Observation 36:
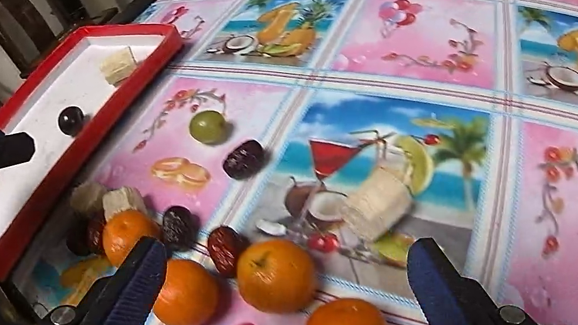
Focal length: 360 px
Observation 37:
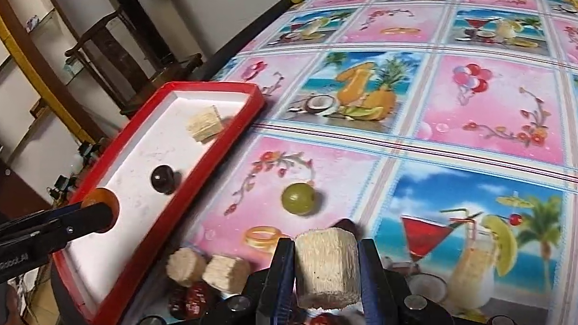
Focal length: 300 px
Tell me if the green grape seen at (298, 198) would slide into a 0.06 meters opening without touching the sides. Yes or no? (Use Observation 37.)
yes
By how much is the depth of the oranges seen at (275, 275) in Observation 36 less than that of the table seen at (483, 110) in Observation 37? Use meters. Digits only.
0.074
